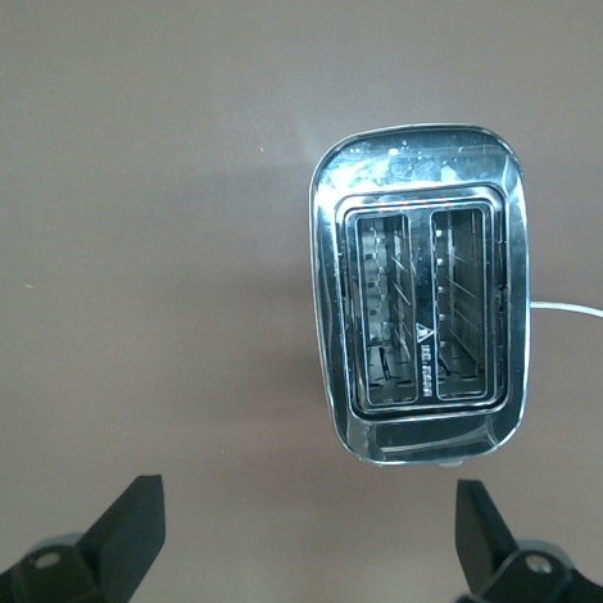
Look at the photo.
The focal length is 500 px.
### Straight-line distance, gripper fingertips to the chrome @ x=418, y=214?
23.0 centimeters

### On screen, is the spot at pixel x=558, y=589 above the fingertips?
no

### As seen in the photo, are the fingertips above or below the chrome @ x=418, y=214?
below

